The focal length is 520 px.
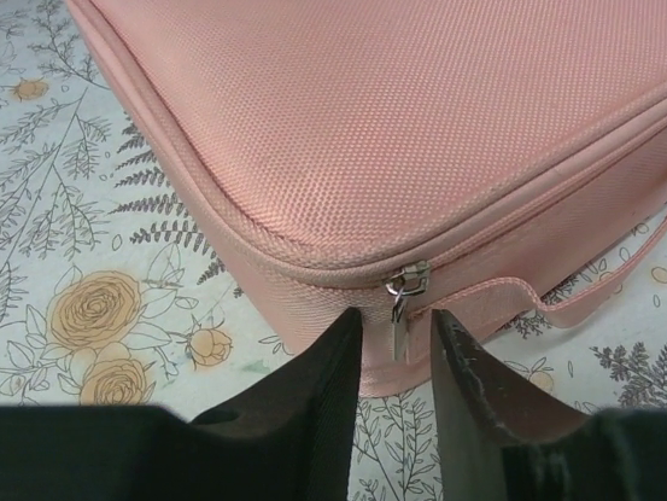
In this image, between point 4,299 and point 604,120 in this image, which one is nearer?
point 604,120

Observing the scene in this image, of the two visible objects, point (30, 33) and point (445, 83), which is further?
point (30, 33)

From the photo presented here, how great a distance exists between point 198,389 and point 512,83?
0.162 m

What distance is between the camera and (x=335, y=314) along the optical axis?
0.484 ft

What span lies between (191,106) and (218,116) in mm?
12

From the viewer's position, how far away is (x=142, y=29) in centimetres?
18.5

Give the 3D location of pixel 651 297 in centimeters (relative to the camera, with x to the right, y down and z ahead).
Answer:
(13.9, 2.1, 21.2)

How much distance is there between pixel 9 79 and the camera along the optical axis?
0.346 meters

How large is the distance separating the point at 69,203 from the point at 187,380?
12.4 centimetres

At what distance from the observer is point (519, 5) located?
0.165 meters

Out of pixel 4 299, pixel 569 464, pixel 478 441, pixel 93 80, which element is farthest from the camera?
pixel 93 80

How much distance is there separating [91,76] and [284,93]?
0.237 m

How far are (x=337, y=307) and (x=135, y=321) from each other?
5.00 inches

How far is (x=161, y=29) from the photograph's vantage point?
0.182 meters

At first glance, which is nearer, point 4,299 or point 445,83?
point 445,83

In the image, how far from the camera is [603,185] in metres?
0.161

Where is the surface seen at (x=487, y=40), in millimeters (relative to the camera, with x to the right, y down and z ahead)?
(48, -66, 158)

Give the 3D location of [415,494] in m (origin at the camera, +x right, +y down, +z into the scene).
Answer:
(0.029, 0.087, 0.181)

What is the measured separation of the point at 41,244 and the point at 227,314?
0.340 feet

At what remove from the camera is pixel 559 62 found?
15.2 cm

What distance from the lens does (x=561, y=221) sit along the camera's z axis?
0.161 m

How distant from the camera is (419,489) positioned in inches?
7.16

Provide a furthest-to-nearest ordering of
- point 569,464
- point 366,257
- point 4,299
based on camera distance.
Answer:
1. point 4,299
2. point 366,257
3. point 569,464
